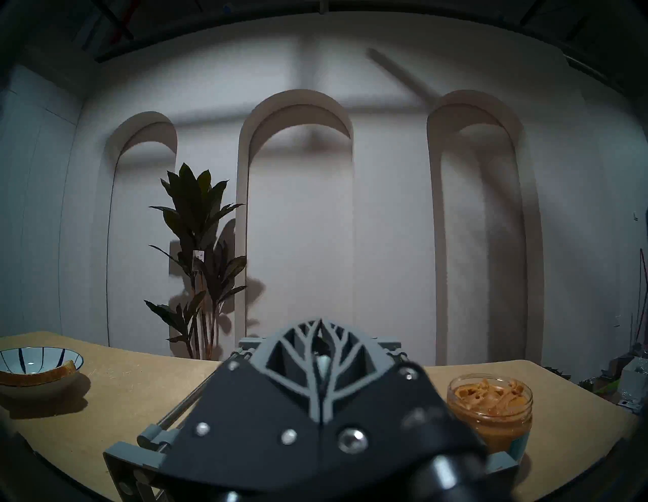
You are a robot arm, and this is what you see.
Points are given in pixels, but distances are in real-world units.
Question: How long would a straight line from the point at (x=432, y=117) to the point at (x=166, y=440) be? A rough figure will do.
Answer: 2.2 metres

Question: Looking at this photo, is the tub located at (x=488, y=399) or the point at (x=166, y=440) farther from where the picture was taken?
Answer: The tub located at (x=488, y=399)

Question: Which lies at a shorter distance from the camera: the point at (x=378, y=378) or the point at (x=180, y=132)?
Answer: The point at (x=378, y=378)

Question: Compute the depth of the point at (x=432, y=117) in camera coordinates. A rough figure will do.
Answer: 1.8 metres

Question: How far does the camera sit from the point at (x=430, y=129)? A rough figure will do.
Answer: 1.8 metres

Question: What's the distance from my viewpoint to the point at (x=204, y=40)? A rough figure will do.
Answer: 1.8 metres

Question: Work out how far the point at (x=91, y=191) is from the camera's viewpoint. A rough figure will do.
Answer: 1.7 metres

